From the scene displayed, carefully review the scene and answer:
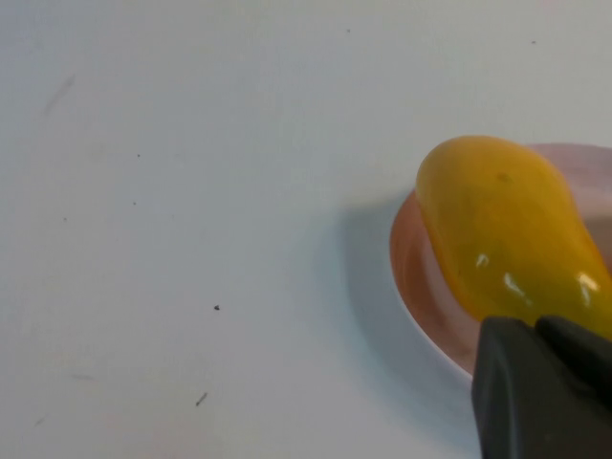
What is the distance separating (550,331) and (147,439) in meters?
0.178

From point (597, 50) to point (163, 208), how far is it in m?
0.362

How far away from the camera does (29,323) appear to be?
0.922 feet

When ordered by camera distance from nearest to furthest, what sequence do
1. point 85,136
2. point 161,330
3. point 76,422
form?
1. point 76,422
2. point 161,330
3. point 85,136

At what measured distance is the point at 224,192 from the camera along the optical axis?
0.350 m

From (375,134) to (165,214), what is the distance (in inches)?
5.88

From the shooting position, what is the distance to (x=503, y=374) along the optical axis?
3.61 inches

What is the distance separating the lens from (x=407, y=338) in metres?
0.263

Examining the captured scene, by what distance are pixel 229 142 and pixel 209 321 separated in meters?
0.156

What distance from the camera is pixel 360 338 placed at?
26.4cm

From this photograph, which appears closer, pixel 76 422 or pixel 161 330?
pixel 76 422

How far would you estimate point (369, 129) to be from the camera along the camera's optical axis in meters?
0.393

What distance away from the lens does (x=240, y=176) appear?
361 millimetres

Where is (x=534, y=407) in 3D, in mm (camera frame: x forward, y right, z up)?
(78, 31, -22)

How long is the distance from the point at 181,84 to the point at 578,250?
33.5 centimetres

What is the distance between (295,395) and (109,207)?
0.564 ft

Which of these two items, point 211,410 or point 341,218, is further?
point 341,218

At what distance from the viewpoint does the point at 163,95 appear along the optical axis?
1.453ft

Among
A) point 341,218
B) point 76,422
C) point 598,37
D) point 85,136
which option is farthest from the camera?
point 598,37

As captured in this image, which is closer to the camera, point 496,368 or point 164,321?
point 496,368

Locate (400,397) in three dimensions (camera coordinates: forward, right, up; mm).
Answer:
(241, 40, -64)

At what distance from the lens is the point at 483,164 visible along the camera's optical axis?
24.8 centimetres

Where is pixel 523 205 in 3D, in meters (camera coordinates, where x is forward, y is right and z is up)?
(0.227, 0.086, 0.015)
